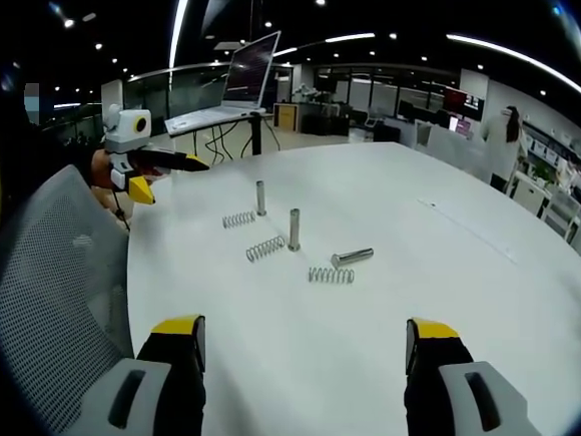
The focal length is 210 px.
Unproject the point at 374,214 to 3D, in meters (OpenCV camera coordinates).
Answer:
(0.151, -0.007, 0.364)

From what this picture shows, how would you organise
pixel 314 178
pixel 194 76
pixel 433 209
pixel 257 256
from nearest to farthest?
pixel 257 256 → pixel 433 209 → pixel 314 178 → pixel 194 76

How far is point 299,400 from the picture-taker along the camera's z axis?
0.123 m

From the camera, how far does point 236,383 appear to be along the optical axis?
0.440 feet

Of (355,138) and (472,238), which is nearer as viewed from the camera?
(472,238)

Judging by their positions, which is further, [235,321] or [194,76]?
[194,76]

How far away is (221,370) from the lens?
143mm

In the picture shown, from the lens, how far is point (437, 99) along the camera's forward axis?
157.47 inches

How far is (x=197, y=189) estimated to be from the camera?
1.452 ft

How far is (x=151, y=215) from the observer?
1.151ft

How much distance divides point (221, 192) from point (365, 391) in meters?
0.413

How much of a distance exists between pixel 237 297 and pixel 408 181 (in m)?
0.530

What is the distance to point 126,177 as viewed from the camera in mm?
204

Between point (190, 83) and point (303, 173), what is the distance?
5926 mm

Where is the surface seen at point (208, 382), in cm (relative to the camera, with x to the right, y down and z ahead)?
(-7.3, 13.8, 13.1)

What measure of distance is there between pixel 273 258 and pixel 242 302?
0.249 ft

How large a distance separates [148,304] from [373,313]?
25.4 centimetres

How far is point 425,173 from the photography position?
24.03 inches

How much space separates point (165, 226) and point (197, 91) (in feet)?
19.534

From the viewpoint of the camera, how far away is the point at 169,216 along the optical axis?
1.140 feet

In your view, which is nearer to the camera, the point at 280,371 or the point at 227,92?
the point at 280,371

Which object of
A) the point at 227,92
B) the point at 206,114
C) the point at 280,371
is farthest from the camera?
the point at 227,92

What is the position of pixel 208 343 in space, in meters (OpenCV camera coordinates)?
(-0.079, 0.117, 0.165)
